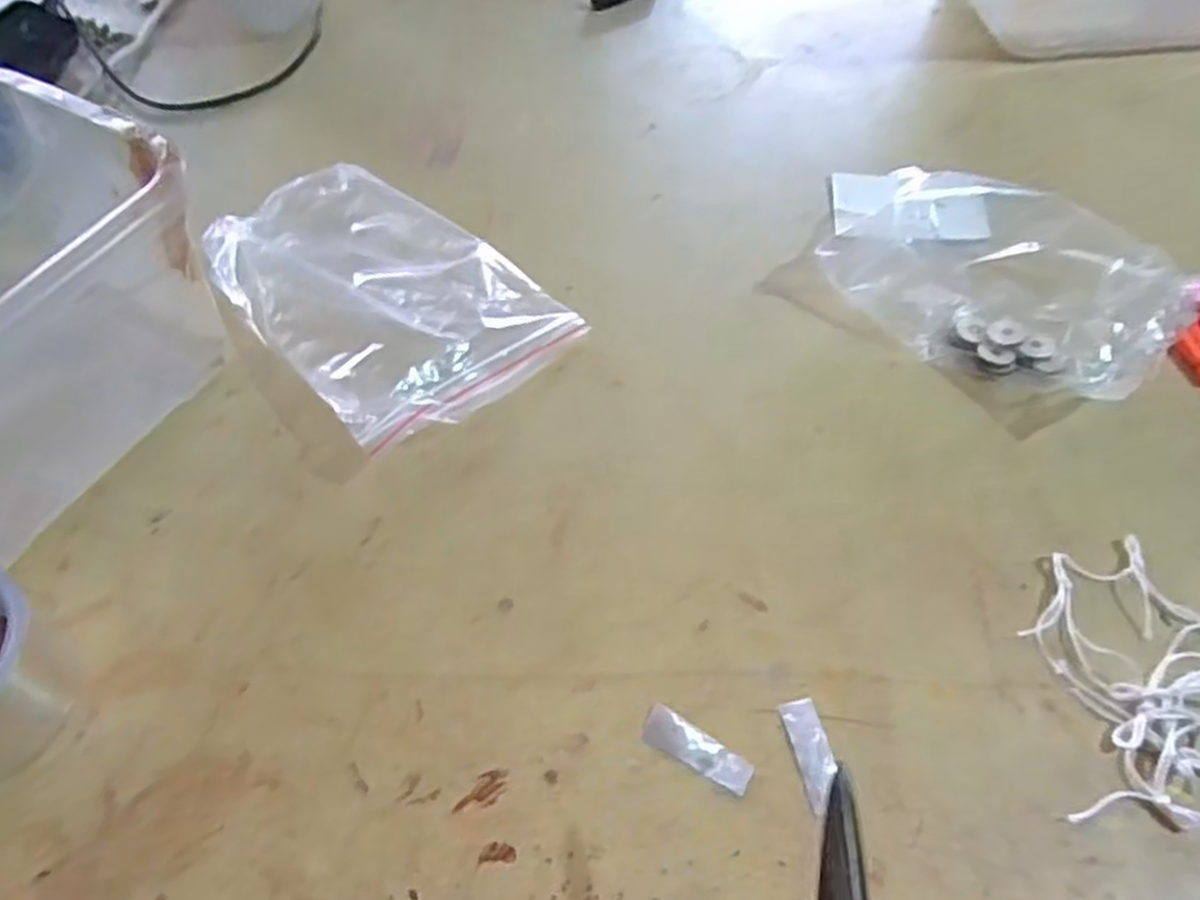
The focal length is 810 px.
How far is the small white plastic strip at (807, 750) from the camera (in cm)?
33.5
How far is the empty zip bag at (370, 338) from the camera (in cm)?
47.7
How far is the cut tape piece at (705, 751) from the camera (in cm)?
33.9
